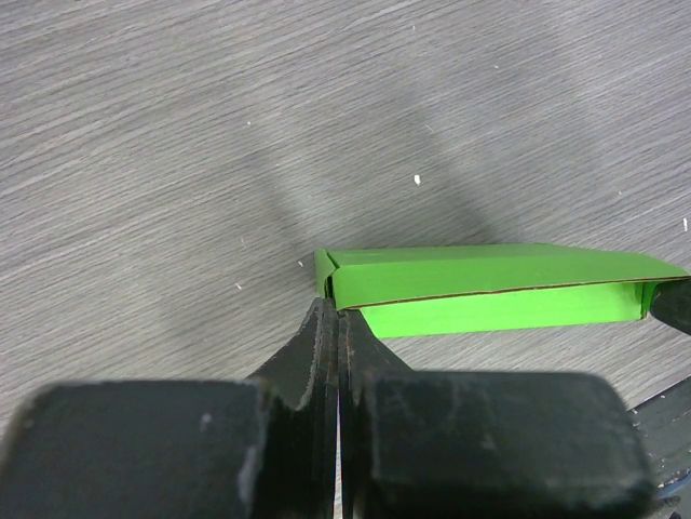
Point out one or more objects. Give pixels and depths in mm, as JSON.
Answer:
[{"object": "box", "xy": [486, 290], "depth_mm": 146}]

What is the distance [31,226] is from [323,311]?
165 millimetres

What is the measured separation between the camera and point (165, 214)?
215 mm

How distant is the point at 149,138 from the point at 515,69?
208mm

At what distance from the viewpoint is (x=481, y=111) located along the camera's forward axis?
0.244 m

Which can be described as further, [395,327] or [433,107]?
[433,107]

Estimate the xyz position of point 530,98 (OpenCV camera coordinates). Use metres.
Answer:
(0.109, -0.096, 0.249)

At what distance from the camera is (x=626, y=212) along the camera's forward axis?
0.869 feet

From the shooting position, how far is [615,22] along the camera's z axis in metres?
0.258

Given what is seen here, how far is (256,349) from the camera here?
0.226 m

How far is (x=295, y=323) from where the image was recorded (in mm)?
230

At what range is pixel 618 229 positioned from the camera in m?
0.264

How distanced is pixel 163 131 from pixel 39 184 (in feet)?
0.210

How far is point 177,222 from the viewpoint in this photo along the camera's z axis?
0.216 m

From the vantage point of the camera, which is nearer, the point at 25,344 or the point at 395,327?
the point at 395,327

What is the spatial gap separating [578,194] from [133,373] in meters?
0.273

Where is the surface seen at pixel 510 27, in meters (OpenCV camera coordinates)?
(0.096, -0.137, 0.245)

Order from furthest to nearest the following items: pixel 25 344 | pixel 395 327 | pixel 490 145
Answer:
pixel 490 145, pixel 25 344, pixel 395 327
